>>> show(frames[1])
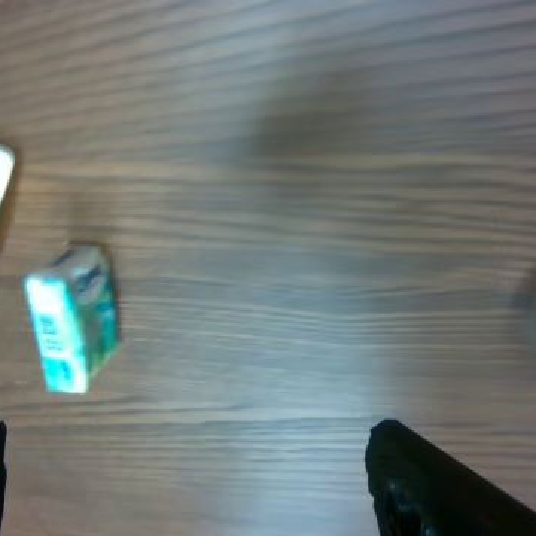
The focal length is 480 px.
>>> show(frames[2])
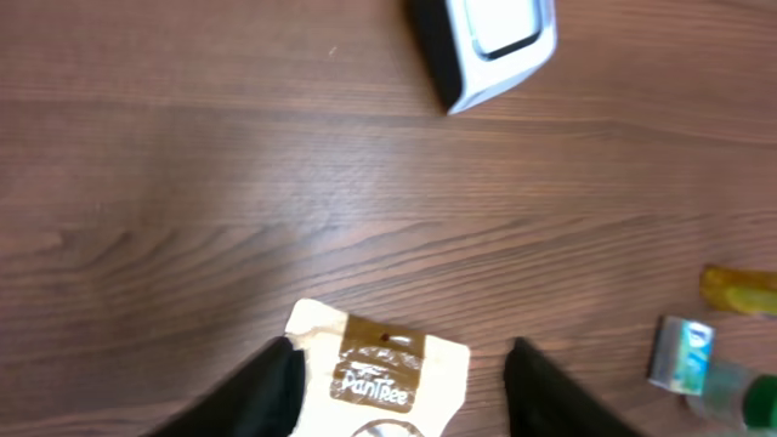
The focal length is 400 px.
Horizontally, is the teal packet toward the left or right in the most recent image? right
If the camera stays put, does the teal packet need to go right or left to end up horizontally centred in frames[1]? right
